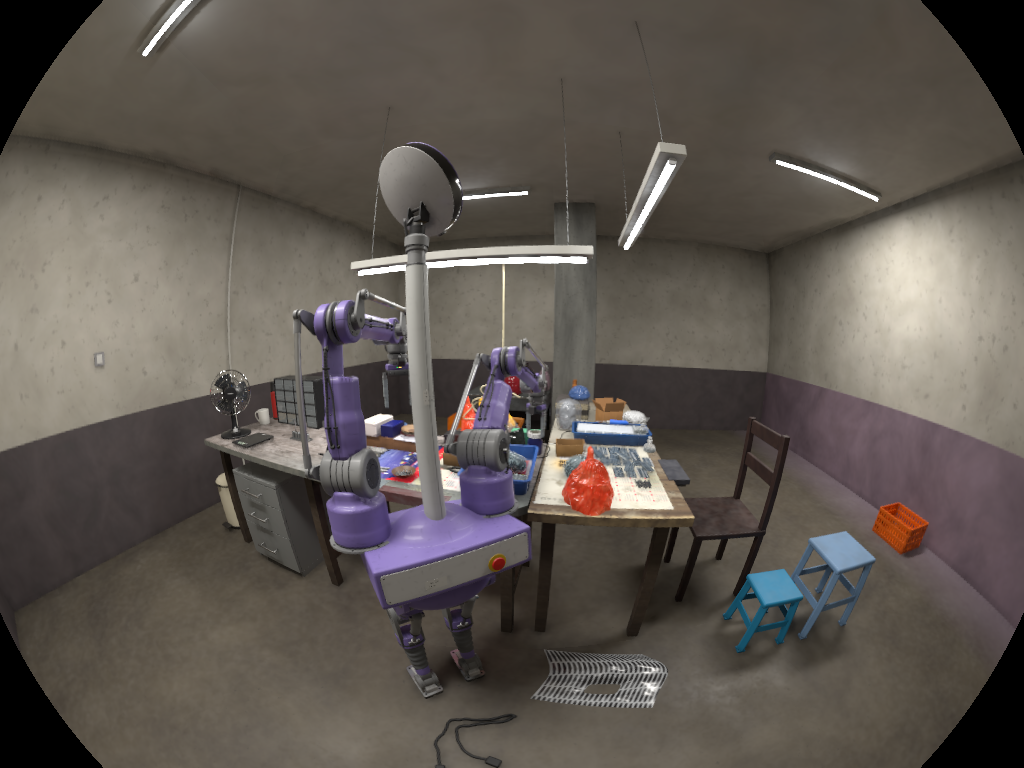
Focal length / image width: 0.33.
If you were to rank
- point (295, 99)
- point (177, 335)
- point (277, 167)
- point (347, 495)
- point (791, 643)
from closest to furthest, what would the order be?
point (347, 495)
point (791, 643)
point (295, 99)
point (177, 335)
point (277, 167)

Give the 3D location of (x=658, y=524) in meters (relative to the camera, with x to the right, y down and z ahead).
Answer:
(0.470, 0.451, 0.950)

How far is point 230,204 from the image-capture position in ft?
6.100

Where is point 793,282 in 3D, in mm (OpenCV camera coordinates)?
(3686, -1329, 3203)

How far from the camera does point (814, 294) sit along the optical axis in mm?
2773

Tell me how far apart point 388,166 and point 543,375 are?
970 millimetres

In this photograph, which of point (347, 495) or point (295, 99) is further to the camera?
point (295, 99)

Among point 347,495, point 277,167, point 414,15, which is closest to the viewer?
point 347,495

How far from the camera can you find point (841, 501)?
6.192ft

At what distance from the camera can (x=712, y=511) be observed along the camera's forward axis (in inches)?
57.71

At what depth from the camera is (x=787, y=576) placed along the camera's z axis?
3.291 ft

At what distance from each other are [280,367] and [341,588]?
2.279 meters

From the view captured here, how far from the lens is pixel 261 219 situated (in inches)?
88.44

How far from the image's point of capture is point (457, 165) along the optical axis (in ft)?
7.632

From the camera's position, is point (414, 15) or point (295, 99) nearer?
point (414, 15)

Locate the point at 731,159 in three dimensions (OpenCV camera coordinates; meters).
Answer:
(1.620, -1.657, 1.732)

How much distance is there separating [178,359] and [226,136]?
63.68 inches

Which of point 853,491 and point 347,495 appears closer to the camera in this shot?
point 347,495

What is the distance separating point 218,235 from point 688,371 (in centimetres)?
556.4

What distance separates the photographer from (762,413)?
411.8 centimetres

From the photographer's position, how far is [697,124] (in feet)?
4.722

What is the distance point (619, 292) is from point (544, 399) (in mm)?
3343

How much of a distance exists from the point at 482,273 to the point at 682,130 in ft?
11.391
